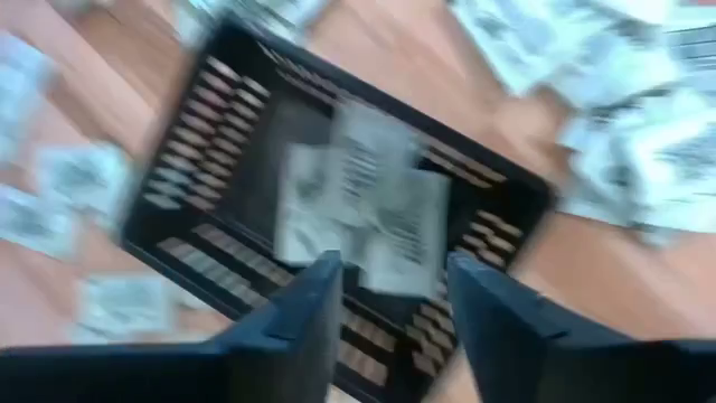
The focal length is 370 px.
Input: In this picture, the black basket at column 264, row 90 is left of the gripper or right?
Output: I'm going with left.
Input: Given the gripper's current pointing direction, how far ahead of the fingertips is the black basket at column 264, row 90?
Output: It's 11.3 cm.
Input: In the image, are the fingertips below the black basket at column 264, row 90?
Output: Yes.
